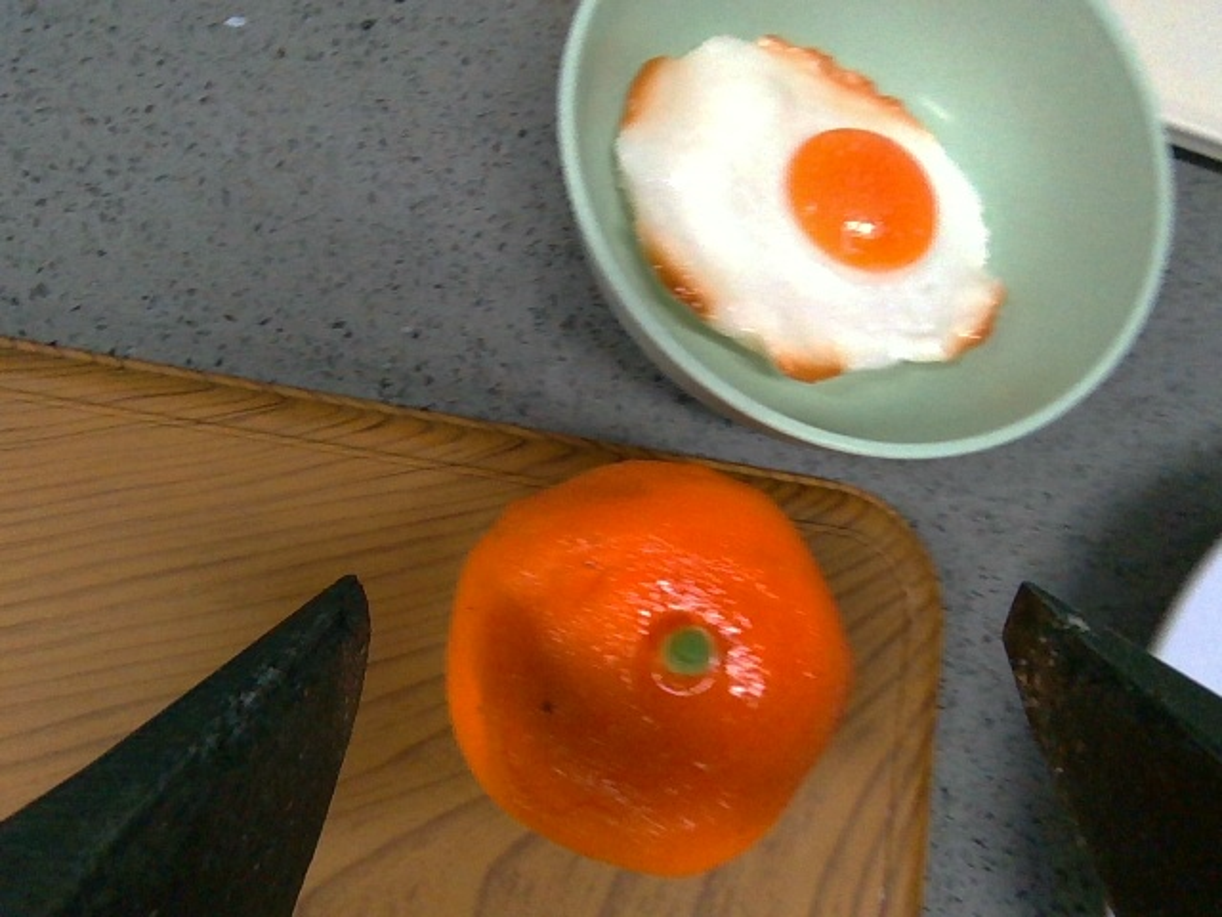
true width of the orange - 66 mm
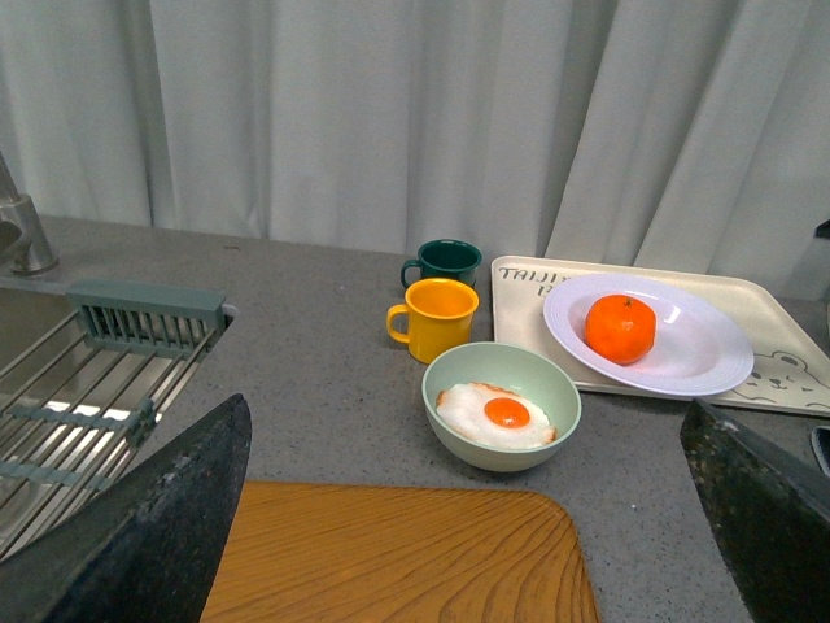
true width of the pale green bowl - 127 mm
